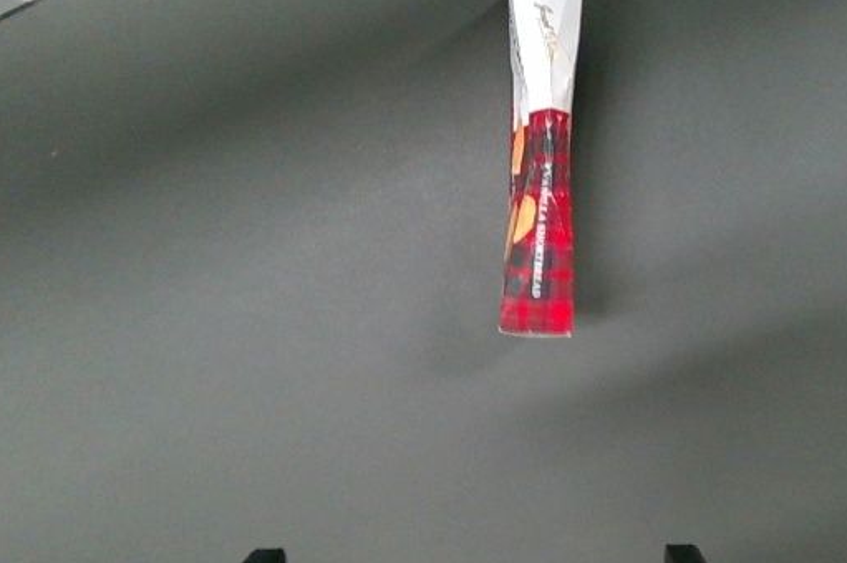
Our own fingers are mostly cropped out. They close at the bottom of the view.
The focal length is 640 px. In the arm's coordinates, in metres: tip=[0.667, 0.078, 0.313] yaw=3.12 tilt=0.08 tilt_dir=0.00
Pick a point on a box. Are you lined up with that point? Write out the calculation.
Box: at (541, 187)
Spot straight below the gripper: (530, 348)
Gap right in the picture ≈ 0.011 m
Gap up in the picture ≈ 0.105 m
Picture right, in the arm's axes = (cos(yaw), sin(yaw)) = (cos(3.12), sin(3.12)) = (-1.000, 0.022)
Picture up, in the arm's axes = (-sin(yaw), cos(yaw)) = (-0.022, -1.000)
Move = gap right × picture right + gap up × picture up = 0.011 × (-1.000, 0.022) + 0.105 × (-0.022, -1.000) = (-0.013, -0.105) m
Target = tip + move = (0.667, 0.078) + (-0.013, -0.105) = (0.654, -0.027) m
Distance to move = √((-0.013)² + (-0.105)²) = 0.106 m
Lined up (within 0.02 m)? 0.106 ≥ 0.02, so no
